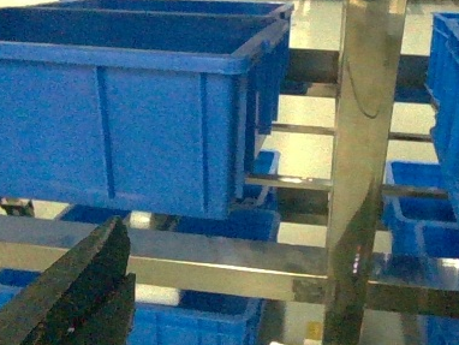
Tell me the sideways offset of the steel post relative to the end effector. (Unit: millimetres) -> 48 millimetres right
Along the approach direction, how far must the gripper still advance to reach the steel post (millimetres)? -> roughly 233 millimetres
